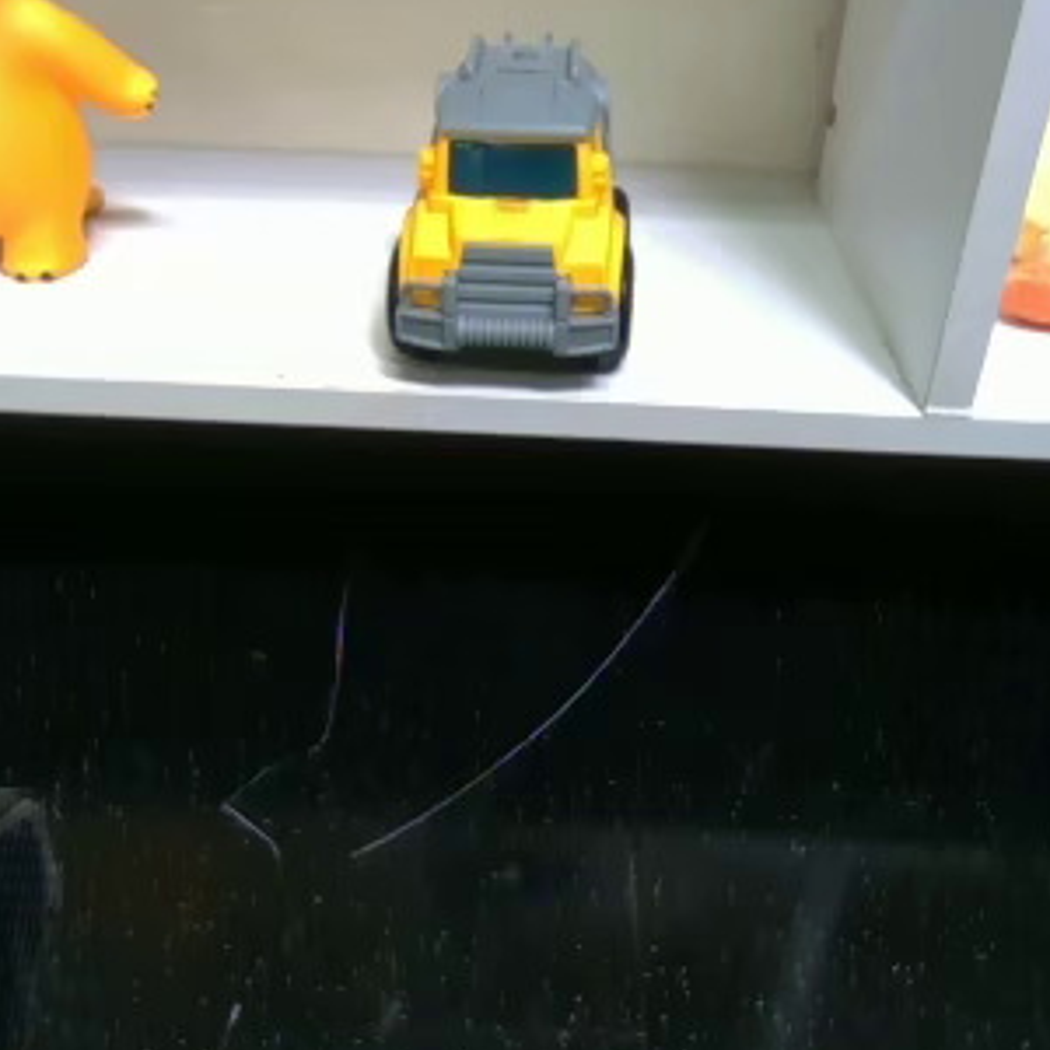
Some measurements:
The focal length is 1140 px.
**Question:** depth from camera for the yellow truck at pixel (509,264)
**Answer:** 10.7 in.

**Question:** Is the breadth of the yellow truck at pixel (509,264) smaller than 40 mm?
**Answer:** Nope.

